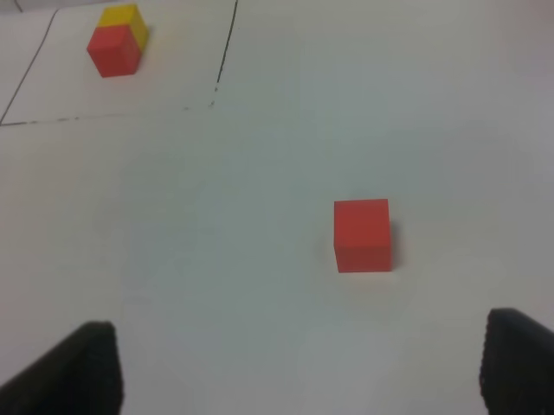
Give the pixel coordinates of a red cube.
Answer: 363,234
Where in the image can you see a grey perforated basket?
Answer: not visible
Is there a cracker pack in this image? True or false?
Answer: false
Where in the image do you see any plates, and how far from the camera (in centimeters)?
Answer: not in frame
